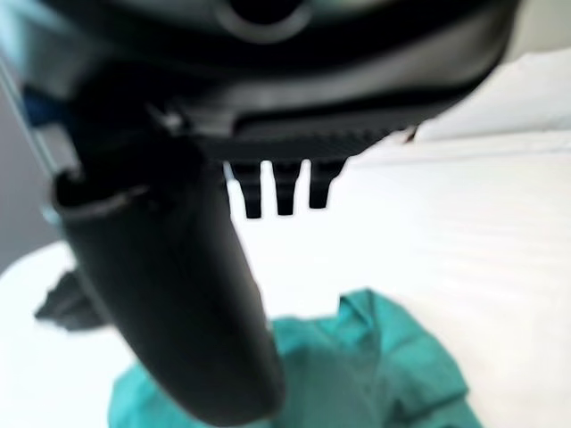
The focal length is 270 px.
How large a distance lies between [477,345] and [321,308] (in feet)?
0.615

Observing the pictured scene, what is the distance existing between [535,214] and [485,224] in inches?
3.47

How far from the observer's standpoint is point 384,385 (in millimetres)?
224

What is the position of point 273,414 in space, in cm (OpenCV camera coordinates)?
(-0.4, 6.2, 8.7)

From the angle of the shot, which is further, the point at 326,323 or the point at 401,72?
the point at 326,323

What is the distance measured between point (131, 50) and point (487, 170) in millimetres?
903

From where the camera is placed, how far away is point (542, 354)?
0.242 metres

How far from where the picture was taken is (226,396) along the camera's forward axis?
7.7 cm

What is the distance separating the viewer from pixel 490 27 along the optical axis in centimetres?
4.1

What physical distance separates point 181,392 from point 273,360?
0.026 metres

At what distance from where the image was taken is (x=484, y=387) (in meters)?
0.231

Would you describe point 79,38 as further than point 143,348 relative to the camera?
No

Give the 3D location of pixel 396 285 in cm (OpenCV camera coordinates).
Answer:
(16.7, 9.4, 40.4)

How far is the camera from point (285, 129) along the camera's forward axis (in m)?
0.052

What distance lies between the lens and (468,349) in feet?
0.889

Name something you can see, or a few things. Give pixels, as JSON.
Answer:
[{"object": "teal cloth", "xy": [393, 358]}]

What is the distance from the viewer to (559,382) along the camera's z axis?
213 mm

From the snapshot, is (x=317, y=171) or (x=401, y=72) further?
(x=317, y=171)
